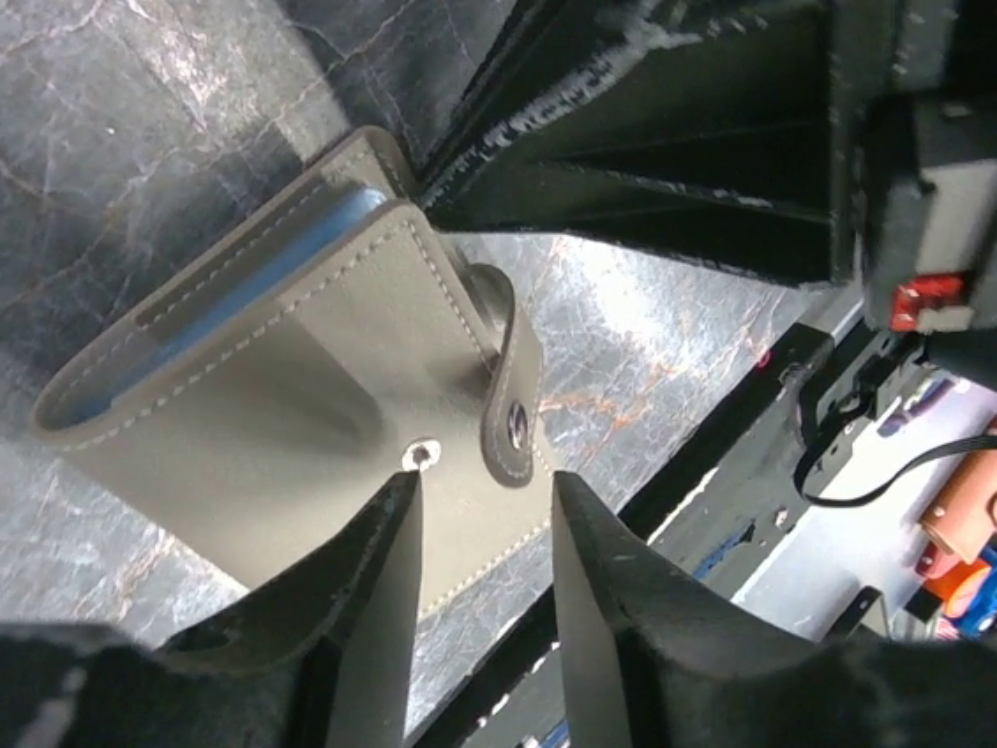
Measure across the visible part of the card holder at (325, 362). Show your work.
True size ~ 8.4 cm
Opposite edges: (184, 541), (508, 282)
Apparent size = sqrt((508 - 184)**2 + (541 - 282)**2) = 415 px
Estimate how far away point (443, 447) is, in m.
0.16
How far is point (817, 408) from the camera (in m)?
0.33
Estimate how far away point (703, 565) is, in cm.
35.2
